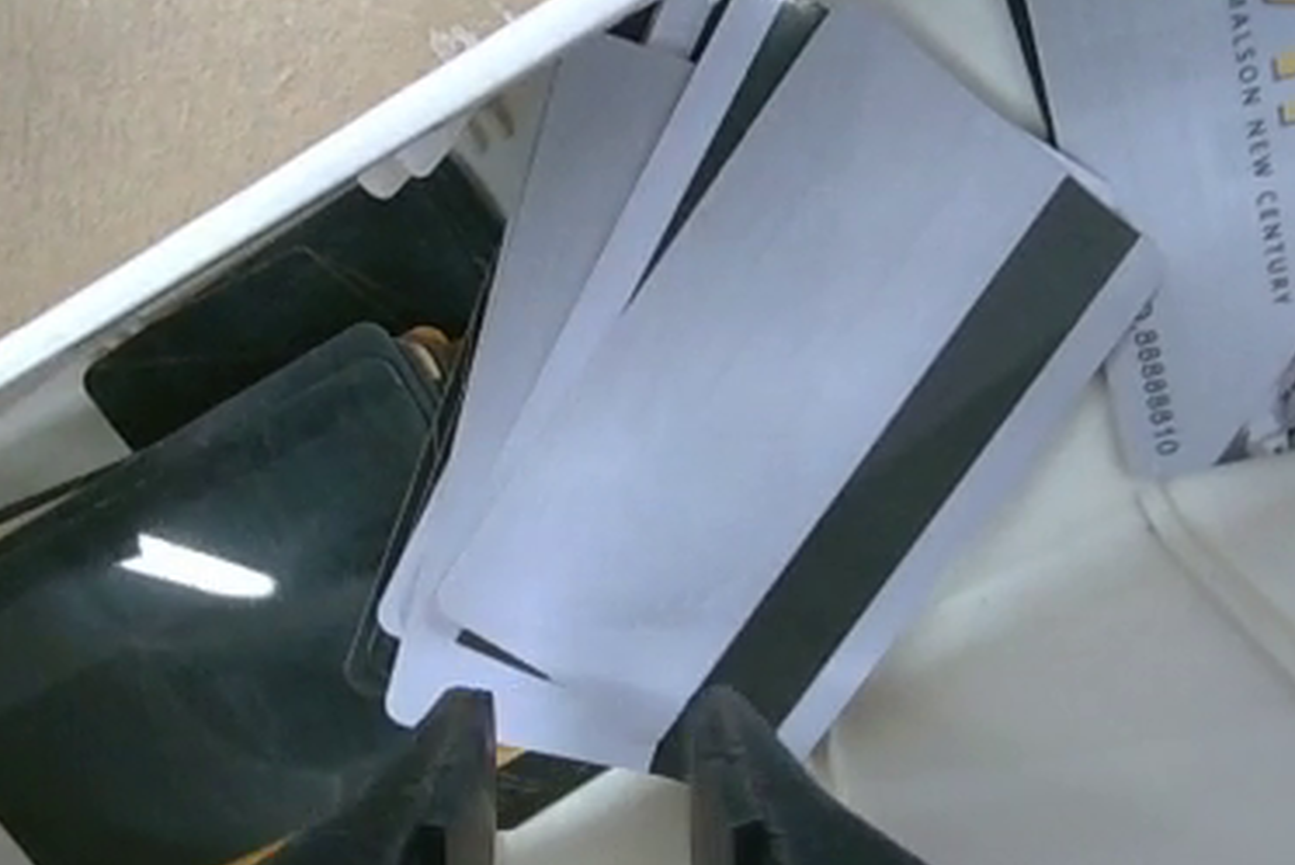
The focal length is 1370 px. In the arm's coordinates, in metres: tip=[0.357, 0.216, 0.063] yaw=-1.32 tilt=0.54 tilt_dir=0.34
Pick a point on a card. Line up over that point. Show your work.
Card: at (862, 342)
Where the gripper would land: (602, 632)
Gap right in the picture: about 0.031 m
Gap up in the picture: about 0.034 m
Picture right, in the arm's axes = (cos(yaw), sin(yaw)) = (cos(-1.32), sin(-1.32)) = (0.248, -0.969)
Picture up, in the arm's axes = (-sin(yaw), cos(yaw)) = (0.969, 0.248)
Move = gap right * picture right + gap up * picture up = 0.031 * (0.248, -0.969) + 0.034 * (0.969, 0.248) = (0.041, -0.022) m
New position = tip + move = (0.357, 0.216) + (0.041, -0.022) = (0.398, 0.194) m
Distance to move = sqrt(0.041^2 + (-0.022)^2) = 0.047 m
Lined up before moving (within 0.02 m)? 0.047 >= 0.02, so no
